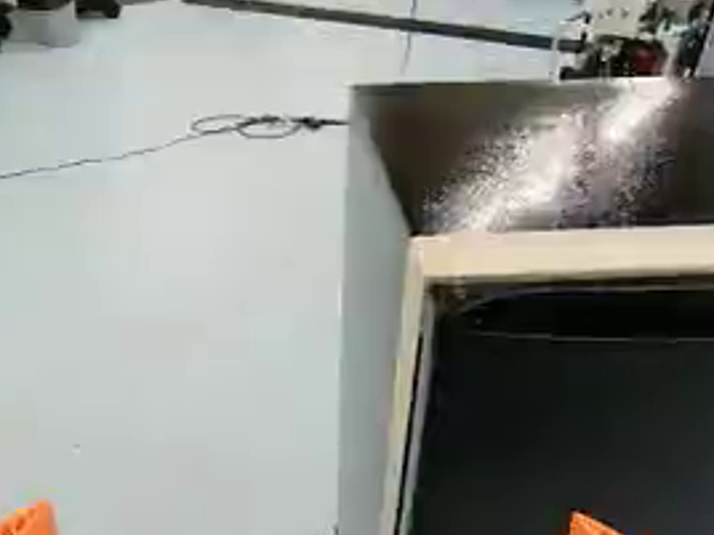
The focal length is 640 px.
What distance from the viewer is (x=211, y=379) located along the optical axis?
58.01 inches

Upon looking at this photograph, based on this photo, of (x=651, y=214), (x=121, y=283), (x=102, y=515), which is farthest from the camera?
(x=121, y=283)

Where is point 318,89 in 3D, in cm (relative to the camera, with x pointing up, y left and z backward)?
(87.7, 20.5, -344.2)

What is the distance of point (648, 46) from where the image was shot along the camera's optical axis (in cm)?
289.2

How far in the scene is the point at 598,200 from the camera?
493 mm

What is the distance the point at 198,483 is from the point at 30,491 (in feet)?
1.074

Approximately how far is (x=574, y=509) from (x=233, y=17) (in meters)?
4.923

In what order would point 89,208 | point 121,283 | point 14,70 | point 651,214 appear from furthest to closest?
point 14,70
point 89,208
point 121,283
point 651,214

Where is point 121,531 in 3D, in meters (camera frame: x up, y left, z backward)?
(-0.485, 0.436, -1.085)

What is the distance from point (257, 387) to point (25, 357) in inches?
23.10

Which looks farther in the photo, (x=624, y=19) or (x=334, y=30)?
(x=334, y=30)

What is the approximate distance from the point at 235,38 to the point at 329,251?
2.758 metres

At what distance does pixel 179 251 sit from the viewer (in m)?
1.996

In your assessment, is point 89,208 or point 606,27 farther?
point 606,27

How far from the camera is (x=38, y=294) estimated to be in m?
1.750

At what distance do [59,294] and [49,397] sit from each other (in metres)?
0.453

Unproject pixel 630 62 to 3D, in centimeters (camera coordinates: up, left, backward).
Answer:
(84.8, -116.0, -299.3)

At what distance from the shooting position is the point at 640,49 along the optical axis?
292.3 centimetres

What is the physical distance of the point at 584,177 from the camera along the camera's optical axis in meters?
0.531

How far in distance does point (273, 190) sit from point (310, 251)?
18.01 inches

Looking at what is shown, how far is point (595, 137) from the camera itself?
60.2 centimetres

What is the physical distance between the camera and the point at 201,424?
1344 millimetres

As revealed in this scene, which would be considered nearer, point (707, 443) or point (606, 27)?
point (707, 443)
